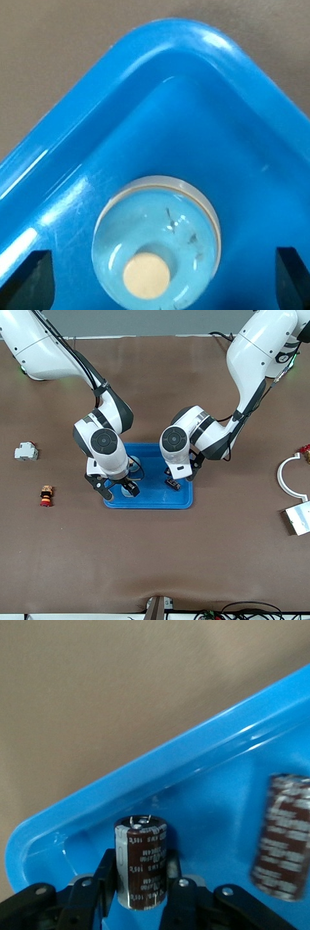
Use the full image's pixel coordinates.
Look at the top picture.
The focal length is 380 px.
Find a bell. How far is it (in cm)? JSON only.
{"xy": [156, 246], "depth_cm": 16.0}
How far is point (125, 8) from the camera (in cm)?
18.7
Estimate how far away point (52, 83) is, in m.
0.19
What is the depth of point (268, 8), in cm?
18.4
